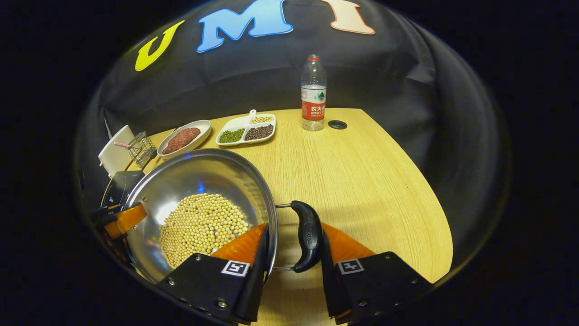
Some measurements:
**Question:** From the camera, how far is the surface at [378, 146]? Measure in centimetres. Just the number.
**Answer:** 29.9

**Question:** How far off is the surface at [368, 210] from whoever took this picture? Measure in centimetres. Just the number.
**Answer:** 18.8

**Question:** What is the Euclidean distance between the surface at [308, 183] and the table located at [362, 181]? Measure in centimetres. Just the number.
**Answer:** 9.6

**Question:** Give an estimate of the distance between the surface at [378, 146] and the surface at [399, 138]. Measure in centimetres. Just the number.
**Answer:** 32.5

